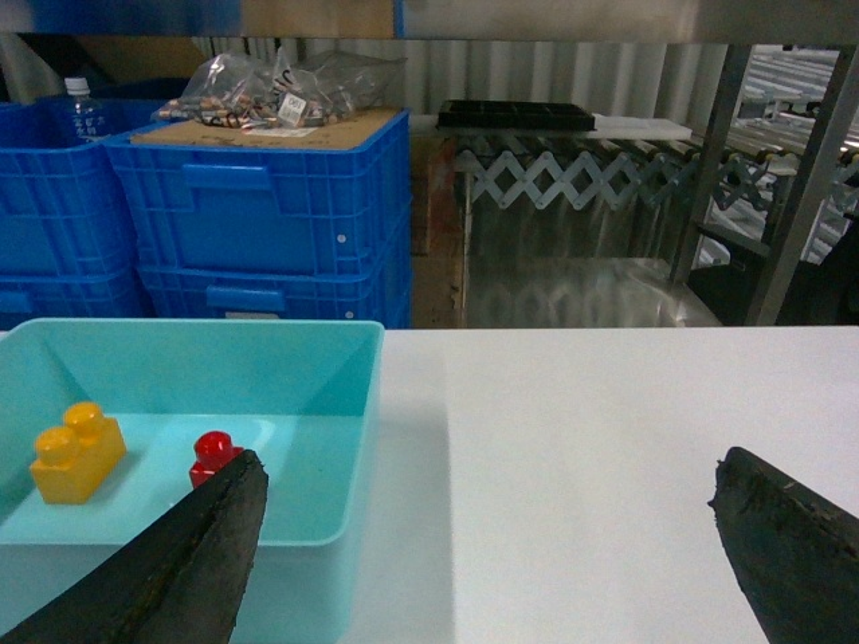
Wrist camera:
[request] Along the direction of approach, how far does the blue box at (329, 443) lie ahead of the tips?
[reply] 28.7 cm
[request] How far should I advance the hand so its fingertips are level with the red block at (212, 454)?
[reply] 21.5 cm
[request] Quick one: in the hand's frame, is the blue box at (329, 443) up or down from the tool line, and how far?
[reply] down by 25.3 cm
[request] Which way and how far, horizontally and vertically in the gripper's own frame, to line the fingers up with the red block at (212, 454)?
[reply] left by 17.4 cm, down by 20.0 cm
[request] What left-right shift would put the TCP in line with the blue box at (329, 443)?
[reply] left by 10.9 cm
